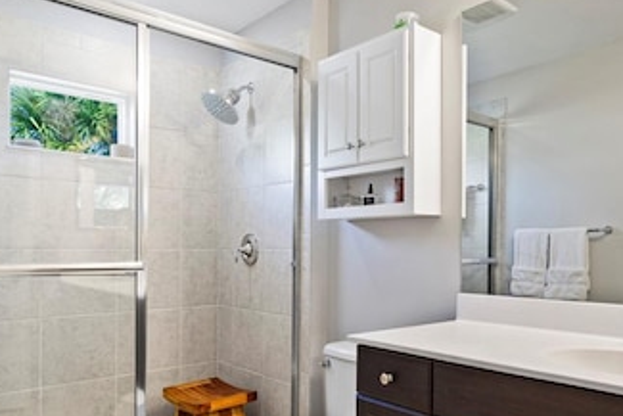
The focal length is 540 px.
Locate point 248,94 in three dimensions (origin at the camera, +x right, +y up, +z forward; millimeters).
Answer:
(-301, 576, 2997)

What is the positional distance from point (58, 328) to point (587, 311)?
2.09m

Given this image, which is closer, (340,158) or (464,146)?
(464,146)

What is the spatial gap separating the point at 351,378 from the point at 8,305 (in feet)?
4.50

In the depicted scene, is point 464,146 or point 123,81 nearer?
point 464,146

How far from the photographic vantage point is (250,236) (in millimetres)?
2980

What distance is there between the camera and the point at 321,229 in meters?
2.68

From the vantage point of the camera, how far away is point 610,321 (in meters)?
1.48

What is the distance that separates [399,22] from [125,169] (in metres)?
1.33

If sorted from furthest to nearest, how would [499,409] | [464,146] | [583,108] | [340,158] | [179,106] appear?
[179,106] > [340,158] > [464,146] > [583,108] > [499,409]

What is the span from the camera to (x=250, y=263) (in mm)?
2956

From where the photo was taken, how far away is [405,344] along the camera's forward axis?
1435 mm

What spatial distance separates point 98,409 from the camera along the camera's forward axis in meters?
2.49

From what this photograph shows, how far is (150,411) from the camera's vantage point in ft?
9.52

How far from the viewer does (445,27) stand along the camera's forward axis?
84.2 inches

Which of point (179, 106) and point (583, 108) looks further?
point (179, 106)

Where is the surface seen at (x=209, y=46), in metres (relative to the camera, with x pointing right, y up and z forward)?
(-0.45, 0.74, 2.74)

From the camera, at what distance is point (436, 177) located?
2.08 m

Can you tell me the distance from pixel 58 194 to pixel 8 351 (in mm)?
669

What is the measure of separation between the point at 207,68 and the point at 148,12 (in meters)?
0.52

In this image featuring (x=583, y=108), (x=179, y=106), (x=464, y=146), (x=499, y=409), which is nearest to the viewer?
(x=499, y=409)

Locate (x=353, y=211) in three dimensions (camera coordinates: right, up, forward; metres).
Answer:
(0.19, -0.02, 2.32)

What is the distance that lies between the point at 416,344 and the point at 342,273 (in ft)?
3.85
